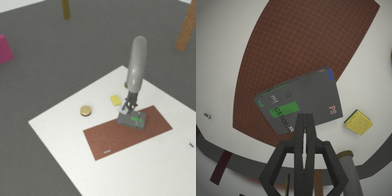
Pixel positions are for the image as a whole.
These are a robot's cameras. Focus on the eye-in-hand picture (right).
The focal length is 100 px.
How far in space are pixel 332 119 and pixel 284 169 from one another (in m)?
2.57

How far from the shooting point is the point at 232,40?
0.620ft

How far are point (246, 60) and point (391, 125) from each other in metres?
0.57

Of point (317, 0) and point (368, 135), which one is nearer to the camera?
point (317, 0)

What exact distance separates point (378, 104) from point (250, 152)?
56.4cm

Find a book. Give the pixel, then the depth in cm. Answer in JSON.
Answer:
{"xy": [301, 99], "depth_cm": 21.0}

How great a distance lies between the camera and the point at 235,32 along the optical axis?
0.588 feet

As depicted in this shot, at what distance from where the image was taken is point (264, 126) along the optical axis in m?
0.30

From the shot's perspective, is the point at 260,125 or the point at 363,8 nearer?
the point at 363,8

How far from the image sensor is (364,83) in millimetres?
208

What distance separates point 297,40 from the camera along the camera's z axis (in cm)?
18.4

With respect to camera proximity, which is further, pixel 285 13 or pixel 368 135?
pixel 368 135

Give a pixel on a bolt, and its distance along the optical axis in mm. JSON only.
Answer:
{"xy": [207, 115], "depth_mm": 307}

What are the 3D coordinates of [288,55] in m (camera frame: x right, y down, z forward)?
(-0.013, -0.091, 0.199)

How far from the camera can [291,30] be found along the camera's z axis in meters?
0.17

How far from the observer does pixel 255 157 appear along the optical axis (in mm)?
423

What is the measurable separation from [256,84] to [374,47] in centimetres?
30.7

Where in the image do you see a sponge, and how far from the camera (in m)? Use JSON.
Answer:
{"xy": [358, 122], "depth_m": 0.237}

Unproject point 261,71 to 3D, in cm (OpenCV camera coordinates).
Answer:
(-7.7, -6.2, 22.1)

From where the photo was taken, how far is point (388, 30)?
0.419 ft
